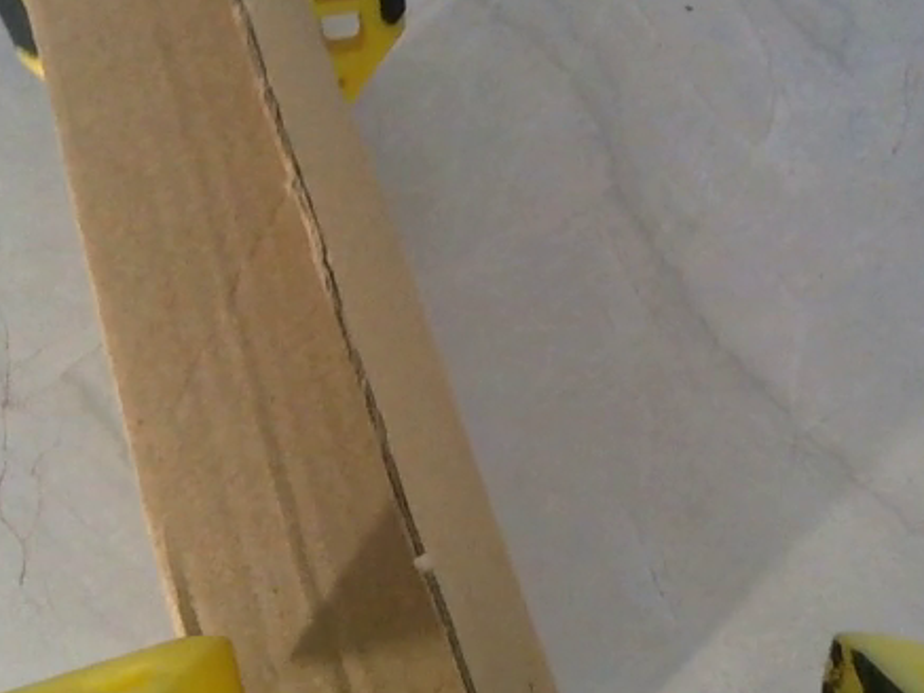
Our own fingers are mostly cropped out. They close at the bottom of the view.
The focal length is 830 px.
Give the along-axis distance from the fingertip plane to the cardboard seen at (324,525). Give it in centimeters. Round it.
=> 2 cm
gripper to the cardboard seen at (324,525): go left or go right?
Options: left | right
=> left
